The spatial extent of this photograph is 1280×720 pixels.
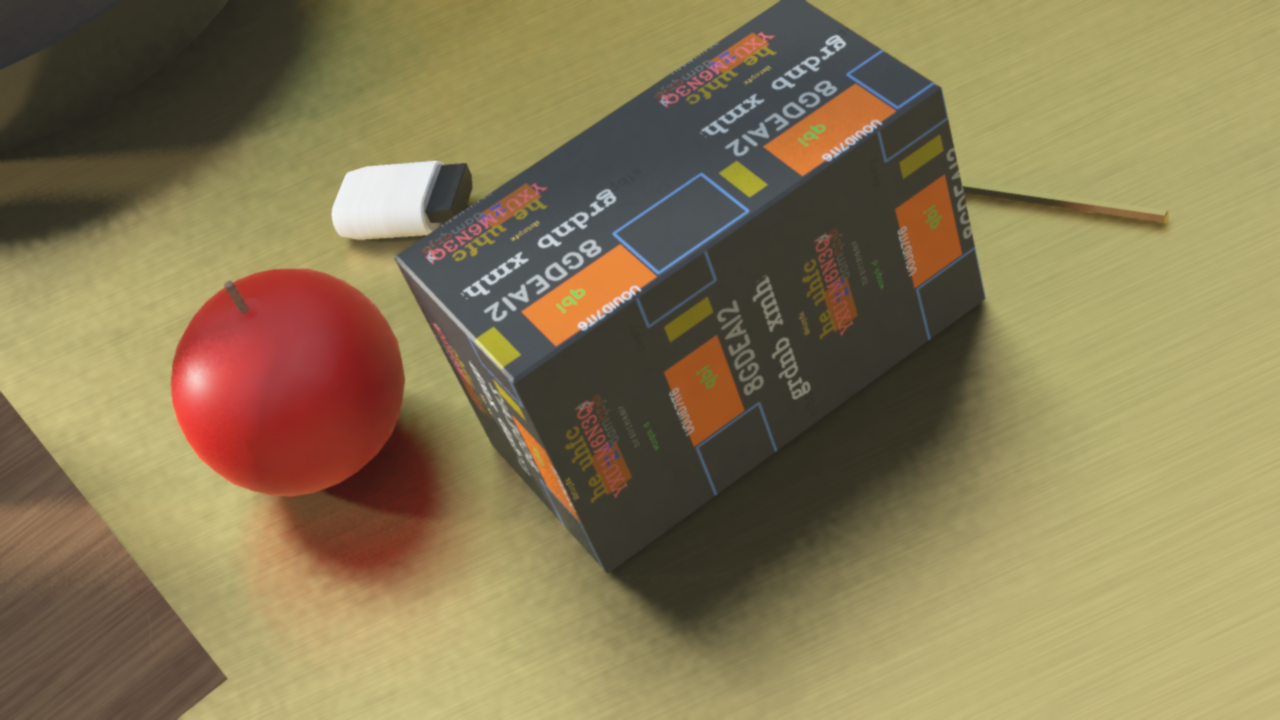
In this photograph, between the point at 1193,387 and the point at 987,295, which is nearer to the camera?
the point at 1193,387

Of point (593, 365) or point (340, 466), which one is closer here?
point (593, 365)

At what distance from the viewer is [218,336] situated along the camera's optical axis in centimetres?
49.5

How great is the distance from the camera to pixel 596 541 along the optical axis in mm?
471

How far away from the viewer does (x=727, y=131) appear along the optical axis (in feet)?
1.519

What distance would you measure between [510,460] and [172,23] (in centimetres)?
26.4

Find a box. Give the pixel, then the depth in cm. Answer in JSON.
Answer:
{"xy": [703, 273], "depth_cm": 44.2}

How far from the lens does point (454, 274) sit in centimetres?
45.6

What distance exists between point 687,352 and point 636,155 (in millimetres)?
52

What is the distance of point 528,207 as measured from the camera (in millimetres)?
465

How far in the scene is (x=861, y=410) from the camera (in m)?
0.493

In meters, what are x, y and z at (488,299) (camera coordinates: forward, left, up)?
(0.446, 0.036, 0.014)

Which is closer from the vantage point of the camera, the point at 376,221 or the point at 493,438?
the point at 493,438

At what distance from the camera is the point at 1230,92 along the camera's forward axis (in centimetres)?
53.4

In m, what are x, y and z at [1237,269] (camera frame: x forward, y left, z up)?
(0.490, -0.155, 0.023)

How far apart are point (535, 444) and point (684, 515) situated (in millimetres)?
52

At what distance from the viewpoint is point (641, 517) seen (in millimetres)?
475

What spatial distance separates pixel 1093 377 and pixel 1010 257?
0.050m
